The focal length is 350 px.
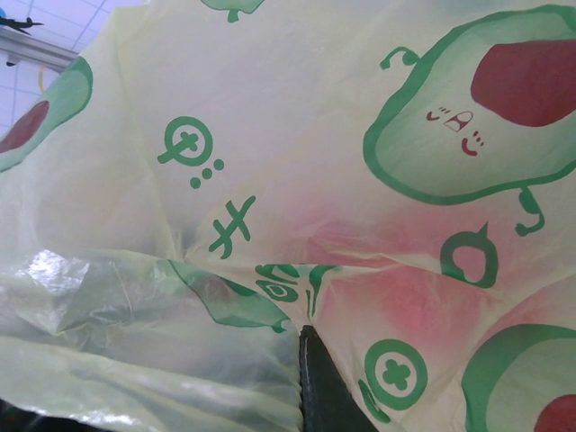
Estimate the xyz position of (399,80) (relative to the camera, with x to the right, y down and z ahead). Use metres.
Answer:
(0.064, -0.081, 0.209)

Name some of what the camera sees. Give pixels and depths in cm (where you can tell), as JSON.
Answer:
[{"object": "circled cross", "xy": [188, 142], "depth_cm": 23.2}, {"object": "plastic bag", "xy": [270, 136], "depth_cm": 22.1}, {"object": "stroke-like character", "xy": [231, 225]}]

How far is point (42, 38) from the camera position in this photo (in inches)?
25.16

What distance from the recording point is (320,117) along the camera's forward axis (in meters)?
0.22

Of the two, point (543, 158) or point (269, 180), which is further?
point (269, 180)

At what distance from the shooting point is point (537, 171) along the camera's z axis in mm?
167

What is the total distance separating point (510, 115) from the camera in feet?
0.57

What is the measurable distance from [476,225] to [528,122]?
0.181ft

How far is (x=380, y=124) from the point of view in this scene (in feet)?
0.69

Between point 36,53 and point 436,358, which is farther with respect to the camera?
point 36,53

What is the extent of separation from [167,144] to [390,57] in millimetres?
152

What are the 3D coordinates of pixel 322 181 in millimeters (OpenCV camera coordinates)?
(19, -21, 214)

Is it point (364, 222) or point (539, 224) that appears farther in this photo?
point (364, 222)

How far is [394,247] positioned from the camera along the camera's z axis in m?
0.20

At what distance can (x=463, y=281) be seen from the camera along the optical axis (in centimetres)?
18.1

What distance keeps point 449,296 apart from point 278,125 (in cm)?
14.0

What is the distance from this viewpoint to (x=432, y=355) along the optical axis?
0.18m

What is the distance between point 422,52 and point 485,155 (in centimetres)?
7.3
